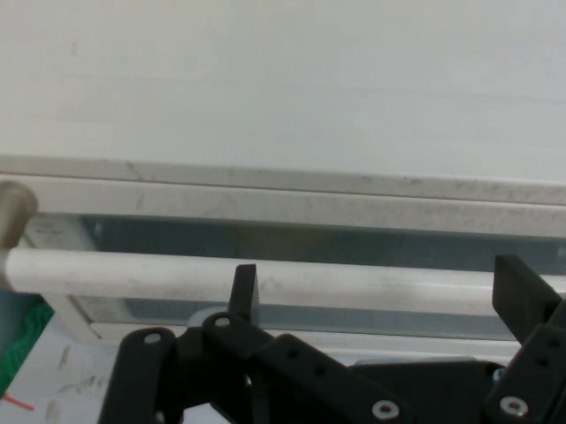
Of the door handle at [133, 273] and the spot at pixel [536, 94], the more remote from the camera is the spot at pixel [536, 94].
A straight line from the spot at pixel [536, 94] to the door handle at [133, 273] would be 233 millimetres long.
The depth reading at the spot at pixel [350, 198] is 272 millimetres.
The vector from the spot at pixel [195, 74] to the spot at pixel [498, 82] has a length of 169 millimetres.
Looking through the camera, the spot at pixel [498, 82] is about 301 millimetres away.
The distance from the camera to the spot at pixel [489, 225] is 286 millimetres.
